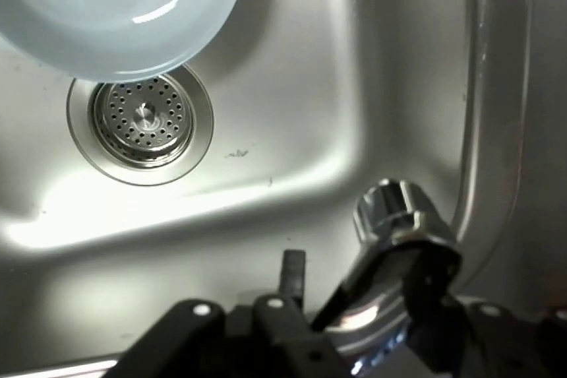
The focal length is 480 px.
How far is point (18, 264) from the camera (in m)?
0.445
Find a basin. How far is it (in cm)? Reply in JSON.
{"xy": [10, 259], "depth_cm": 44.3}
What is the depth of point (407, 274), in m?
0.143
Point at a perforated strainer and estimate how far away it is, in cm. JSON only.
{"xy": [142, 109], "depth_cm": 41.8}
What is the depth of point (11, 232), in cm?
44.9
